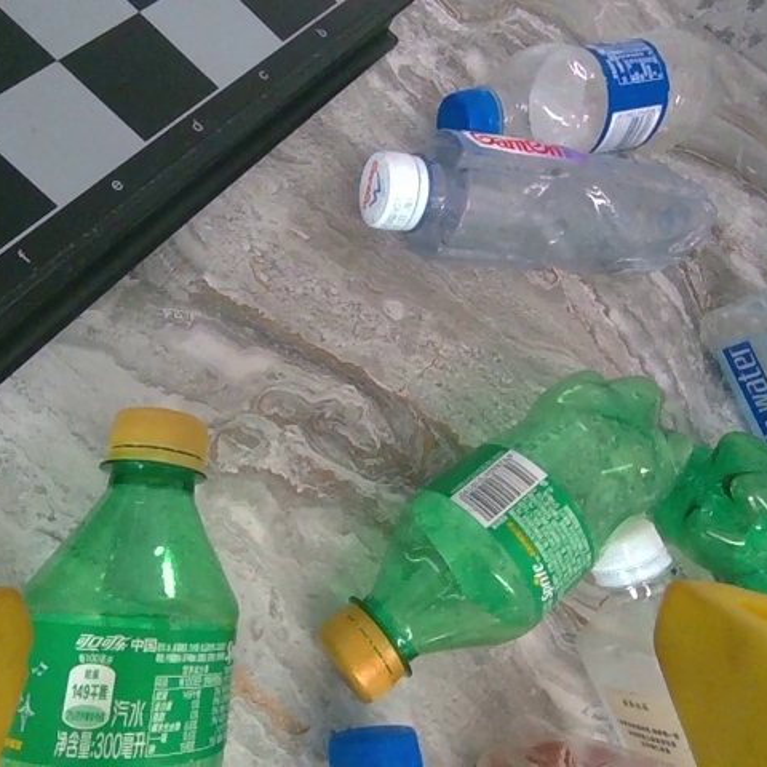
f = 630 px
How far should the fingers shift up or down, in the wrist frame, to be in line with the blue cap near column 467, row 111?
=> 6.1 cm up
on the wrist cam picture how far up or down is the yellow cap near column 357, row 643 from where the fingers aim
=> 9.2 cm down
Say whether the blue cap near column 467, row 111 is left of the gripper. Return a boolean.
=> false
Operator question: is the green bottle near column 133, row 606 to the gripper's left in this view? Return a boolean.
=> true
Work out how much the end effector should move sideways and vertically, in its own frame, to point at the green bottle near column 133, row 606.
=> 5.2 cm to the left, 4.8 cm down
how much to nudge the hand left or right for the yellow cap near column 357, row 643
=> 0.6 cm to the right
